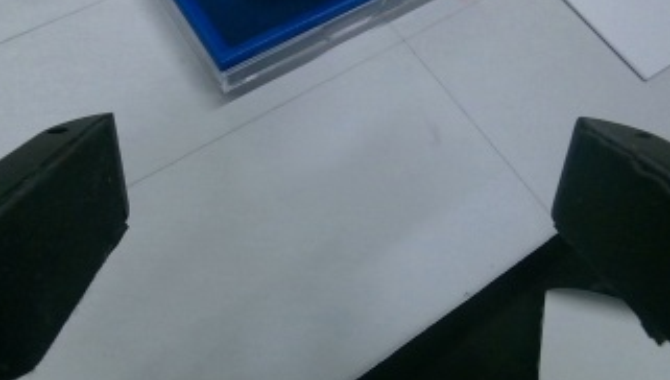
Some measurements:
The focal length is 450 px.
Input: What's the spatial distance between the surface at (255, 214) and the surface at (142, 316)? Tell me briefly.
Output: approx 54mm
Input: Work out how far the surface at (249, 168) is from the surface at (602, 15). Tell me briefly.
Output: Estimated: 190mm.
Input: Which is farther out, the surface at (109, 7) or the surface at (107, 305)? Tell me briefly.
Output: Probably the surface at (109, 7).
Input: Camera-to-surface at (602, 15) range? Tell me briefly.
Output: Maybe 228mm.
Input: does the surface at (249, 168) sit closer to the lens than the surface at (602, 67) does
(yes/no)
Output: yes
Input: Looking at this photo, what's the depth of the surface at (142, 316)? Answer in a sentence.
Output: The surface at (142, 316) sits about 158mm away.
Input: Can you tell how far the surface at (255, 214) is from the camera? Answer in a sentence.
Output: It's 175mm away.
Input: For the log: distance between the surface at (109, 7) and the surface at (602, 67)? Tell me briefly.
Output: Looks like 234mm.
